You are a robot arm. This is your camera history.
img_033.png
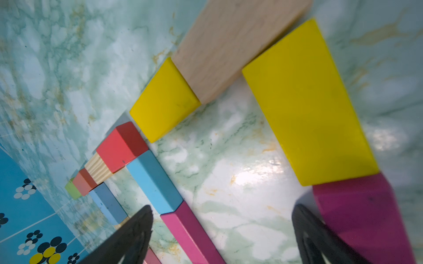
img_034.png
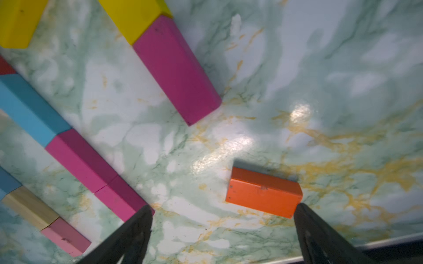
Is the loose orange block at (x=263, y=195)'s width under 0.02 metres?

No.

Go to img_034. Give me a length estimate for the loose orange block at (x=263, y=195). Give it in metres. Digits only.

0.060

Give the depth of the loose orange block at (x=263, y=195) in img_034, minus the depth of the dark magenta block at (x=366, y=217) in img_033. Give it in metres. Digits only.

0.063

